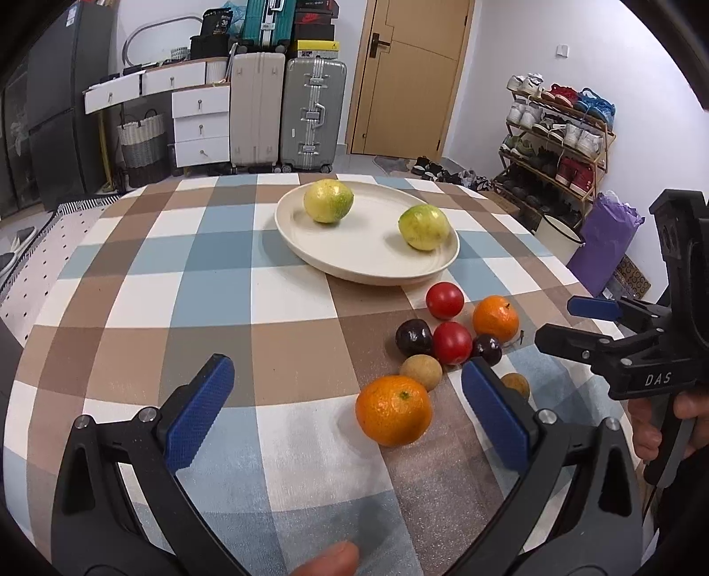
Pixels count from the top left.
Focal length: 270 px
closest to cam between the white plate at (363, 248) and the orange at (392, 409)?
the orange
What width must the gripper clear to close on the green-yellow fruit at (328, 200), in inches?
2 in
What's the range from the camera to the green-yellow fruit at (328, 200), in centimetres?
26 cm
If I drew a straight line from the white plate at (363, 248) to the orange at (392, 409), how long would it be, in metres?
0.18 m
